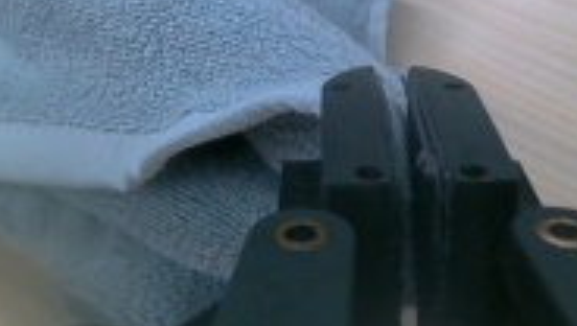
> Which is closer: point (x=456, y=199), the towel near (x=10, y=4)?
Point (x=456, y=199).
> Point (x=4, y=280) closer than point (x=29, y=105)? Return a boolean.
False
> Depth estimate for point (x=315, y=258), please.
6.8 cm.
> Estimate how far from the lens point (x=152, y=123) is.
18.2 cm.
